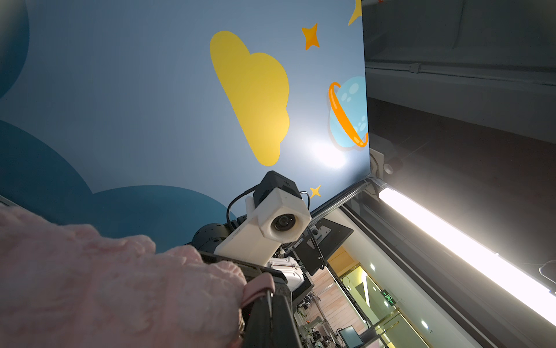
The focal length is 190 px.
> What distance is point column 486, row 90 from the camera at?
124.5 centimetres
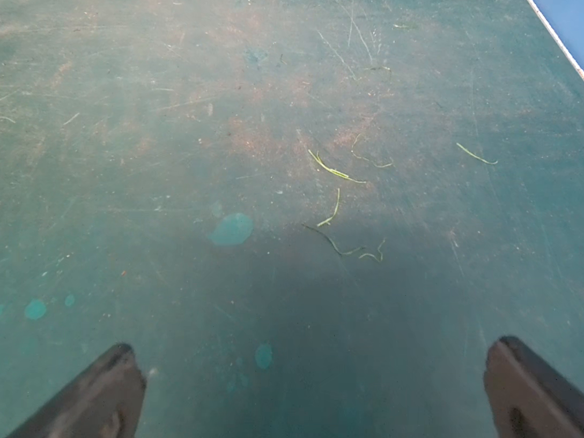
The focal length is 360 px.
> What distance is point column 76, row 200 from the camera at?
18.7 centimetres
